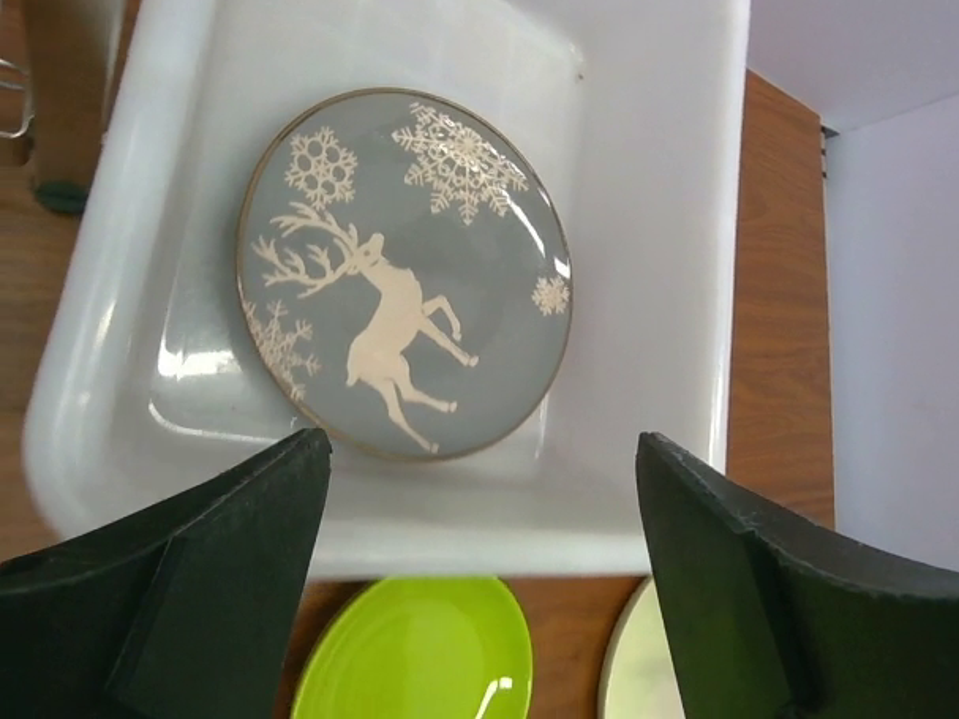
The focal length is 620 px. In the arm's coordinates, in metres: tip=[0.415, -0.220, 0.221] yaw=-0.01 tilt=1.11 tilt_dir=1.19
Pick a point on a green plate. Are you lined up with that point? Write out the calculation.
Green plate: pixel (422, 648)
Where the gripper would land if lowered vertically: (256, 440)
Gap right in the image ≈ 0.097 m
Gap up in the image ≈ -0.117 m
Image right, in the arm's axes = (cos(yaw), sin(yaw)) = (cos(-0.01), sin(-0.01)) = (1.000, -0.010)
Image up, in the arm's axes = (-sin(yaw), cos(yaw)) = (0.010, 1.000)
Move = gap right × image right + gap up × image up = 0.097 × (1.000, -0.010) + (-0.117) × (0.010, 1.000) = (0.096, -0.118) m
Goal = tip + move = (0.415, -0.220) + (0.096, -0.118) = (0.511, -0.338) m
Distance to move = √(0.096² + (-0.118)²) = 0.152 m
Lined up (within 0.02 m)? 0.152 ≥ 0.02, so no
